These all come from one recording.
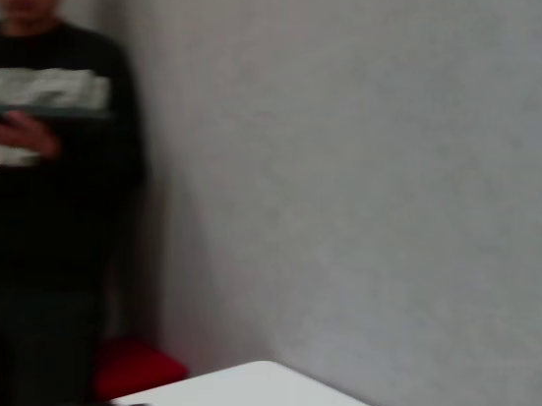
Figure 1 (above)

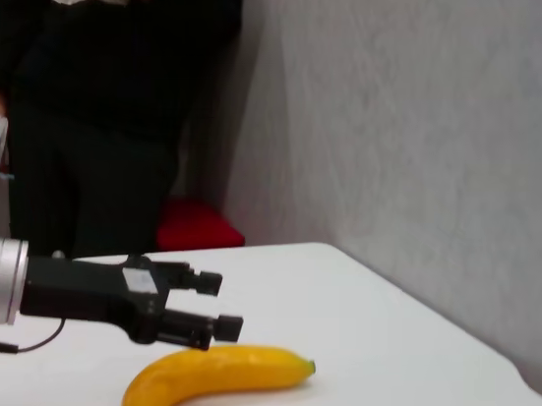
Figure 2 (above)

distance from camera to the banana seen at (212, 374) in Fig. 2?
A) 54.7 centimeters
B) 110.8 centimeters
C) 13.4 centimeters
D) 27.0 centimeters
A) 54.7 centimeters

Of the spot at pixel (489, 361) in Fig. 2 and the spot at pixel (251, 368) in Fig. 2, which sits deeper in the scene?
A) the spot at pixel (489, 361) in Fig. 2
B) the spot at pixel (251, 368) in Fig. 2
A) the spot at pixel (489, 361) in Fig. 2

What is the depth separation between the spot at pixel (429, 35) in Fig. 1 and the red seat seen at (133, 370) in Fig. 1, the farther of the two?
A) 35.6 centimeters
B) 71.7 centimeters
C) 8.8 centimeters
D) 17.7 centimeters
B) 71.7 centimeters

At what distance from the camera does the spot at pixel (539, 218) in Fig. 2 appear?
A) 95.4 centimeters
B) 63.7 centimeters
B) 63.7 centimeters

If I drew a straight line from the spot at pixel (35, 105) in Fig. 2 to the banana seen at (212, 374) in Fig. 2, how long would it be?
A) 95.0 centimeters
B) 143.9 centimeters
A) 95.0 centimeters

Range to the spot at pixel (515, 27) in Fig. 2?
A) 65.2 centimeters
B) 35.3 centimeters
A) 65.2 centimeters

